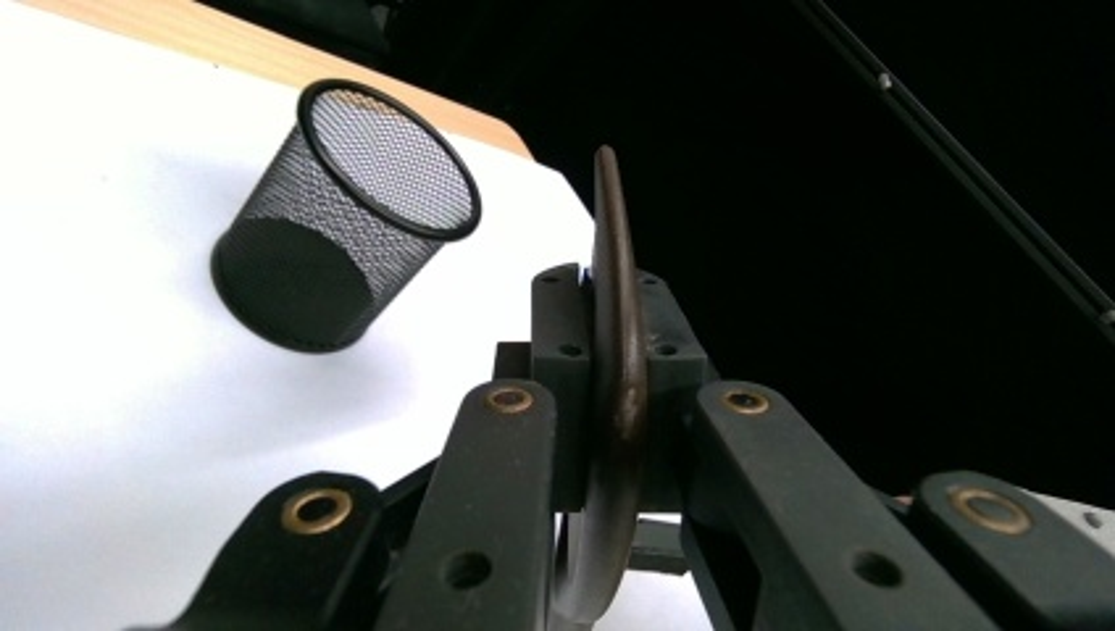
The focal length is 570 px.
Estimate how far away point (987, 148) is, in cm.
93.5
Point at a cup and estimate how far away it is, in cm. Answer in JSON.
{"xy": [343, 216], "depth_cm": 22.4}
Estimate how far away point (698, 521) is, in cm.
7.8
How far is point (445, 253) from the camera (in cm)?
41.0
